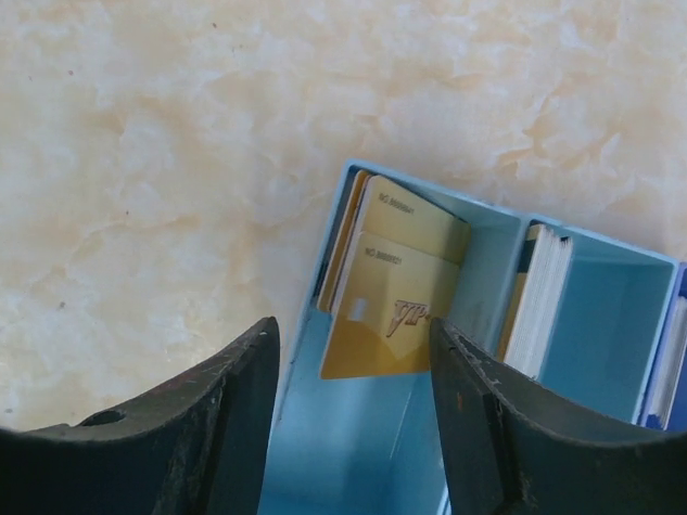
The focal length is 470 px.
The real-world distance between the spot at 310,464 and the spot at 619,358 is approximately 16.1 cm.
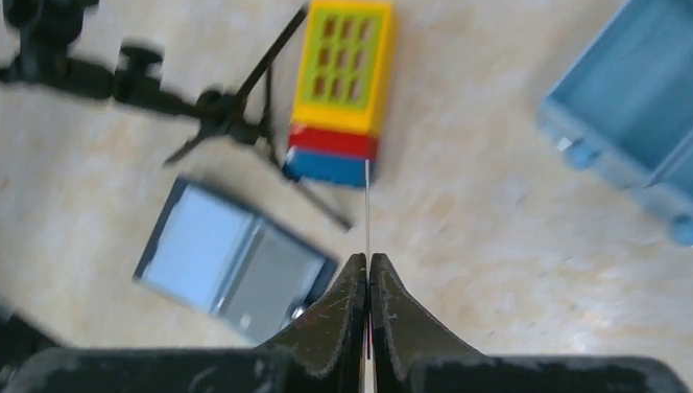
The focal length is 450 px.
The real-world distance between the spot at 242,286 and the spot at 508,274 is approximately 21.8 cm.
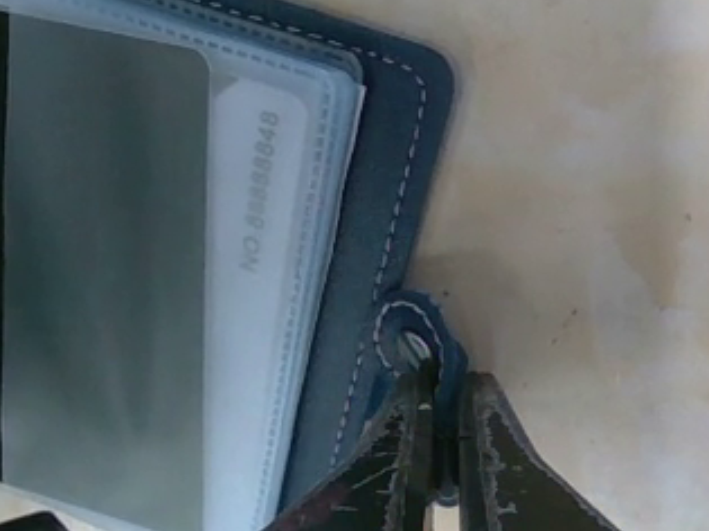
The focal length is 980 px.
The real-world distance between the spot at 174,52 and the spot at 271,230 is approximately 2.8 cm.
